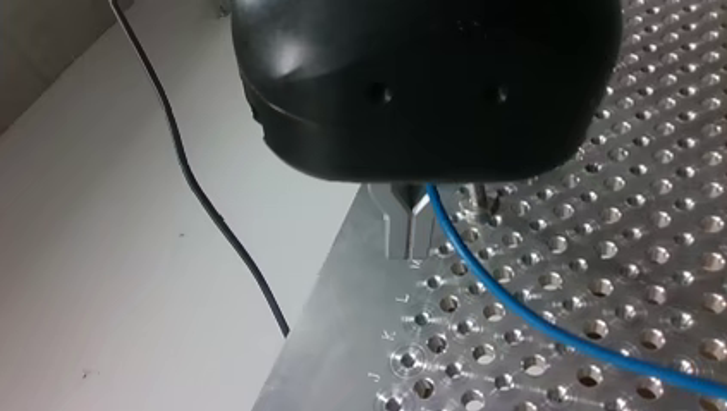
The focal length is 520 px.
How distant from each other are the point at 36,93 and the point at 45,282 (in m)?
1.188

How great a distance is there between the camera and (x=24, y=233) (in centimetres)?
158.1

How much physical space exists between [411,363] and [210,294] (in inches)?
41.26

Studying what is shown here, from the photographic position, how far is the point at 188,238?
1.346 metres

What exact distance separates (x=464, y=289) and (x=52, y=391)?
1.214 m

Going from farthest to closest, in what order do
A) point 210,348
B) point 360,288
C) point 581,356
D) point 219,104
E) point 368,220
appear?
point 219,104 > point 210,348 > point 368,220 > point 360,288 > point 581,356

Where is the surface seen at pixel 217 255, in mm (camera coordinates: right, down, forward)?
(-354, 121, 1270)

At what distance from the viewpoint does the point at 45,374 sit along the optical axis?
117.7 cm

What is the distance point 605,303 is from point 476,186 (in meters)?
0.078

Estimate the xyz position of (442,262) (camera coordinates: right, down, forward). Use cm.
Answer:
(3.8, 2.7, 24.9)

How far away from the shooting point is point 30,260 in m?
1.480

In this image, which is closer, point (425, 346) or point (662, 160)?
point (425, 346)

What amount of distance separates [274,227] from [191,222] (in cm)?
29.9

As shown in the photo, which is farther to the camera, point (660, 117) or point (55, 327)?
point (55, 327)

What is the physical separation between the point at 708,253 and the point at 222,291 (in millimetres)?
1090

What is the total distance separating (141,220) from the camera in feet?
4.772

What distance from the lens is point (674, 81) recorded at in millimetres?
285

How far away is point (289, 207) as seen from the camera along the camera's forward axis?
4.084 feet

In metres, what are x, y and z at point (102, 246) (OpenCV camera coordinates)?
(-0.707, 0.112, 1.427)

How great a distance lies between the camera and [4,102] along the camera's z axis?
209.4 centimetres

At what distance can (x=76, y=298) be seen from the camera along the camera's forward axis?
1.317 m

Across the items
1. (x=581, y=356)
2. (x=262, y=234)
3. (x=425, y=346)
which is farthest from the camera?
(x=262, y=234)
